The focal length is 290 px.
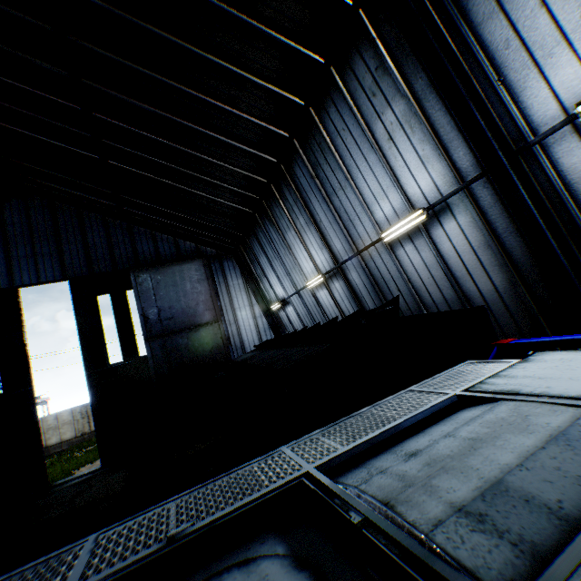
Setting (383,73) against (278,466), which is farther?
(383,73)

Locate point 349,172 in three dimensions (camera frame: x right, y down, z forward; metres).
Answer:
(1.88, -3.78, 9.34)

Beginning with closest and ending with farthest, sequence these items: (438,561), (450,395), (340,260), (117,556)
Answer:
(438,561)
(117,556)
(450,395)
(340,260)

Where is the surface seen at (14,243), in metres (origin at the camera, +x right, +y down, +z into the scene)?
(-15.46, -2.62, 16.30)

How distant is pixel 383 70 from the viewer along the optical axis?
23.3 feet

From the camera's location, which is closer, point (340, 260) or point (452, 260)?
point (452, 260)

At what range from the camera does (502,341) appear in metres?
4.06

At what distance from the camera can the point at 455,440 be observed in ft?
6.33

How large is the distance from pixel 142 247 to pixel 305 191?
12.4 meters

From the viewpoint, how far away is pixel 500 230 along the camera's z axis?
6445 millimetres

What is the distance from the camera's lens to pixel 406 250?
8.77m

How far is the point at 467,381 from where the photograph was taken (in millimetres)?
2986

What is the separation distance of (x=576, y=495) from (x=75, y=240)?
21792 millimetres

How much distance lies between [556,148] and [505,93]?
4.55 ft

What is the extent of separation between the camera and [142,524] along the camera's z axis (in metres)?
2.03

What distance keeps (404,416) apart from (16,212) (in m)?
22.6

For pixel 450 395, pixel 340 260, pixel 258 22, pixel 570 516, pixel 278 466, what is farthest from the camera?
pixel 340 260

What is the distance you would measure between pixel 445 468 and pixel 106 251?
67.5 ft

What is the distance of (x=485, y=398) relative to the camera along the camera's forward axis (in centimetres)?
248

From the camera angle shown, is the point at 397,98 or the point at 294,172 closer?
the point at 397,98

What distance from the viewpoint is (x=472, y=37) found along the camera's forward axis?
548 cm

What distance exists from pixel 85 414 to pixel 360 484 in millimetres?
36759

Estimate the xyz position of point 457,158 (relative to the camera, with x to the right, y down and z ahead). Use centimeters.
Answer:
(376, -298, 656)
